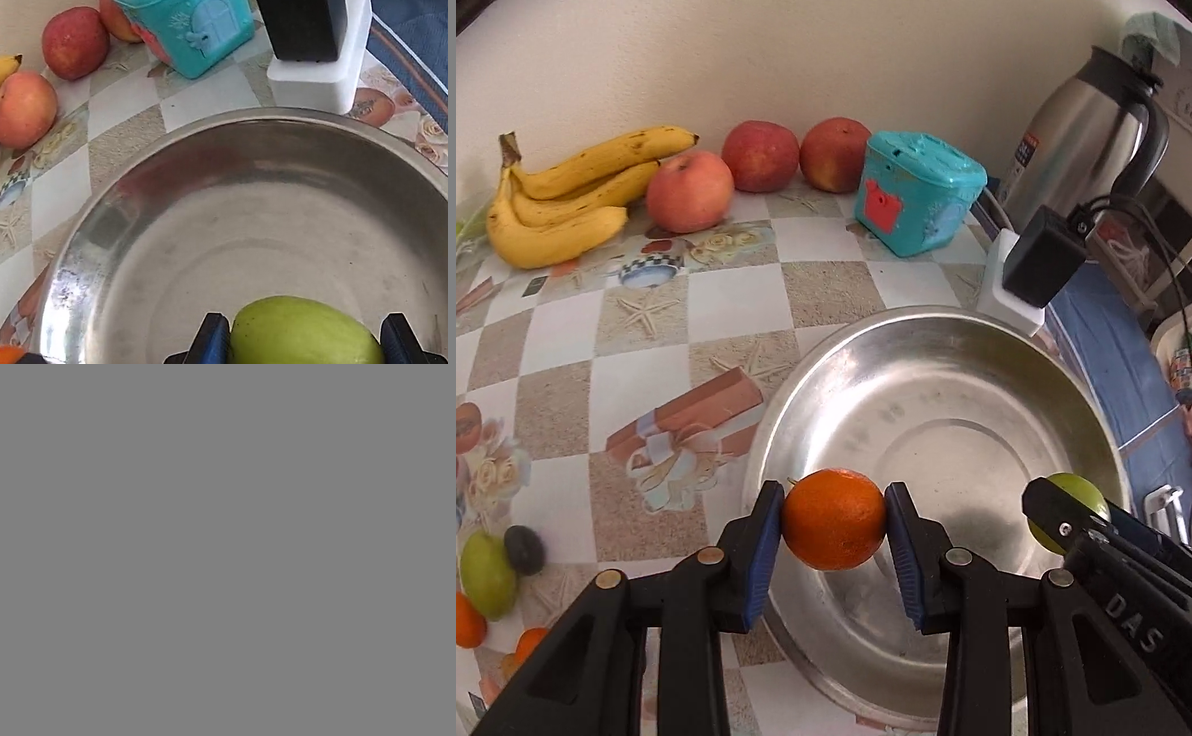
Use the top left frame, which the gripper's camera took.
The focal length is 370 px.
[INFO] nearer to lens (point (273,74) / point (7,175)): Point (273,74).
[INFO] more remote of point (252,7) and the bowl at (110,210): Point (252,7).
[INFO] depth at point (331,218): 7.0 in.
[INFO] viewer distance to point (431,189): 5.4 in.
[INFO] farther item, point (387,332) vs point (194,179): Point (194,179).
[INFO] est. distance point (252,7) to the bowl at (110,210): 8.3 in.
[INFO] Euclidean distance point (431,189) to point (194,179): 5.0 in.
